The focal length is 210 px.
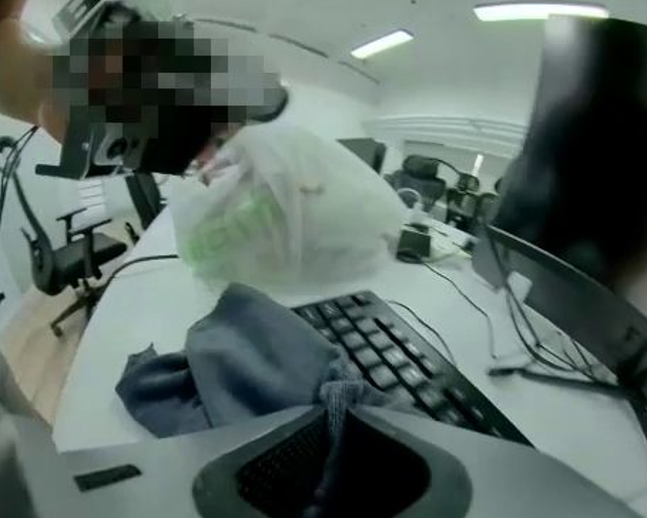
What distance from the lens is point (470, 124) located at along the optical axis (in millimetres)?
2626

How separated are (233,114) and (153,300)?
0.663 ft

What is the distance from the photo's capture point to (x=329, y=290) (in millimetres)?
268

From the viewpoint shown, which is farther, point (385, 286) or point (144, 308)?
point (385, 286)

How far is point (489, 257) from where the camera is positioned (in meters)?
0.348

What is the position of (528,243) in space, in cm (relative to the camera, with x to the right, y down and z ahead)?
(24.6, -2.9, 20.1)

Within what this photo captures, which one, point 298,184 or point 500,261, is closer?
point 298,184

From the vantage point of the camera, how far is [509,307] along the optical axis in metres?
0.282

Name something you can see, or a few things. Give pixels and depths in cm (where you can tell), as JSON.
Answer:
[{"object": "cloth", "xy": [234, 358]}, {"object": "white plastic bag", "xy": [284, 217], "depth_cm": 22.0}, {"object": "black keyboard", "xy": [406, 358], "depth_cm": 15.2}]

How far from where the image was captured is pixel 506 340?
0.680 feet

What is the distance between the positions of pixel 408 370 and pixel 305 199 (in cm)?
18.7

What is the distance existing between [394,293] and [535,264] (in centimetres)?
25.7

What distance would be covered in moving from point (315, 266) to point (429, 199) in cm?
161.5

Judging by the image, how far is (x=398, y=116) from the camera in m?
3.839

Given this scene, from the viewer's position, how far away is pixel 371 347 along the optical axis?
16.2 cm

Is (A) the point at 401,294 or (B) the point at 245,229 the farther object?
(A) the point at 401,294

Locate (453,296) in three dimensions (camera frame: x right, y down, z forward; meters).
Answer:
(0.204, 0.053, 0.299)

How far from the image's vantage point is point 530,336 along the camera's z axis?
0.218m
